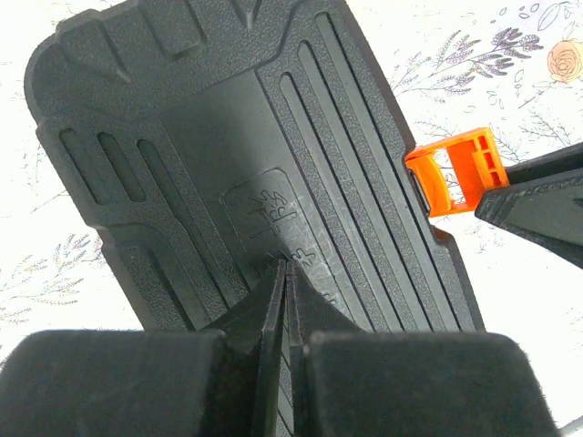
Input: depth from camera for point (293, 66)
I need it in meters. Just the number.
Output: 0.138
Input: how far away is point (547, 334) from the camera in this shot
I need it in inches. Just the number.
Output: 9.6
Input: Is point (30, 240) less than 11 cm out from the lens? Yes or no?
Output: No.
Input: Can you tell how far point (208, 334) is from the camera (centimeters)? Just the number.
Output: 3.5
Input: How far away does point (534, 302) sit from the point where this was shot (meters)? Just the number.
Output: 0.240
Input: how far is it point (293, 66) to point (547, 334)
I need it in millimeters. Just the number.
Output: 249
